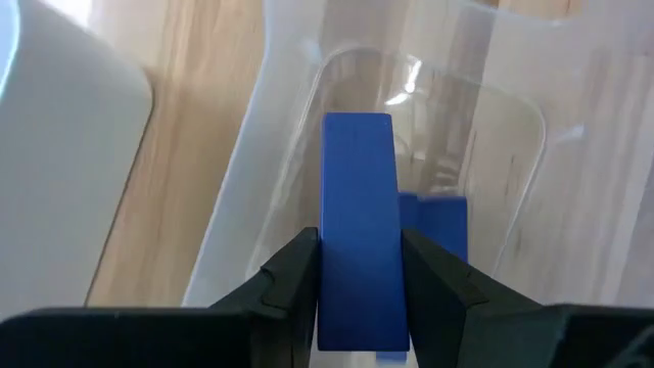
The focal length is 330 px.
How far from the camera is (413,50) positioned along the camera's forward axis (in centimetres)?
17.1

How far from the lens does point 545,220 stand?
0.166 metres

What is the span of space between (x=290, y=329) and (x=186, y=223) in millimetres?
144

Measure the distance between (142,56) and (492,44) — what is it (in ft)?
0.622

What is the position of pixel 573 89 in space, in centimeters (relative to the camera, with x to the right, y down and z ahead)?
(12.2, -4.9, 16.3)

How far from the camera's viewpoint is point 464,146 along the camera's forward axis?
0.554ft

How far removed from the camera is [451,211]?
144mm

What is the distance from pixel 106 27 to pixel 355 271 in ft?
0.660

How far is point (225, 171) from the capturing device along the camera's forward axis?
18.3cm

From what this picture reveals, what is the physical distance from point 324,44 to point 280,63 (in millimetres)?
26

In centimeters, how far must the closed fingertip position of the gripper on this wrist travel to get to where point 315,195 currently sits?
7.2

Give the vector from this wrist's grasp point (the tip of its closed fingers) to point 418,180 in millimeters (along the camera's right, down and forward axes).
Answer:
(36, -23, 62)

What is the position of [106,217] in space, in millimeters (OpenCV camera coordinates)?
(-124, 17, 182)

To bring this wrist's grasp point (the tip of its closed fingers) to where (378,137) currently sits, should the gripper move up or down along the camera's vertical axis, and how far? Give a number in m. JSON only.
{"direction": "up", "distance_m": 0.036}

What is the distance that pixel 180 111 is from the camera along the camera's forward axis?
0.185 metres

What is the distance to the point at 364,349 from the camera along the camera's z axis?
0.087m

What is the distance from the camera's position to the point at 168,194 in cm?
18.7

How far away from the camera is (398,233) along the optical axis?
3.89 inches

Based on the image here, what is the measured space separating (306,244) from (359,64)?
4.65 inches

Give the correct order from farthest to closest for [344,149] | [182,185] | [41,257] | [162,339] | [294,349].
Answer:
[182,185]
[41,257]
[344,149]
[294,349]
[162,339]

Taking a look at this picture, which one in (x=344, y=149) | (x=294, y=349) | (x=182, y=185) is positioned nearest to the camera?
(x=294, y=349)

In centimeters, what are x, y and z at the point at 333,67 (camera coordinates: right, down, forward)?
(0.2, -6.3, 17.5)

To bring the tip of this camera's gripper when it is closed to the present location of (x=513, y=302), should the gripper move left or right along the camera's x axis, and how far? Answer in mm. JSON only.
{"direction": "right", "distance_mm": 25}

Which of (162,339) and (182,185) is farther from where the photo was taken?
(182,185)

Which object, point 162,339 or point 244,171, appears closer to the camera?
point 162,339

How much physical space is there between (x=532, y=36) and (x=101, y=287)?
27.3cm

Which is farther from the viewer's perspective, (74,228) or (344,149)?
(74,228)
